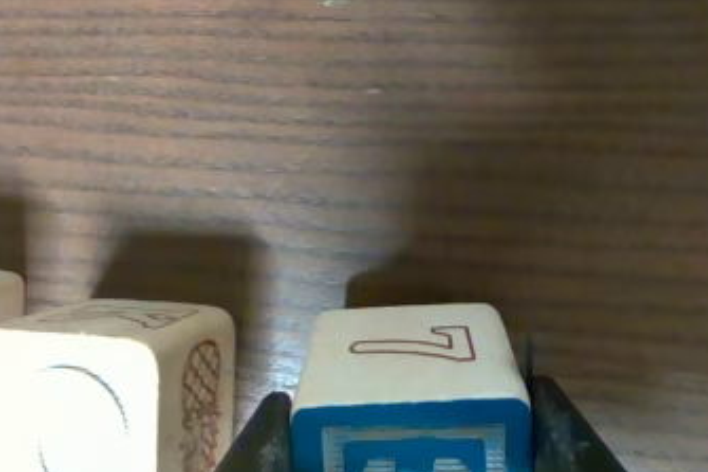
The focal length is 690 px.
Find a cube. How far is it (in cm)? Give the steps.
Pixel: (413, 418)
Opposite edges: (292, 445), (531, 445)
Span in the image = 531 - 292 = 239 px
Actual span ≈ 2.8 cm
Distance from the camera = focal length × actual span / span in the image = 690 × 2.8 / 239 = 8.1 cm
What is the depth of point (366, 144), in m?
0.122
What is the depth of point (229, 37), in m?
0.125
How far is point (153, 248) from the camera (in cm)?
12.7
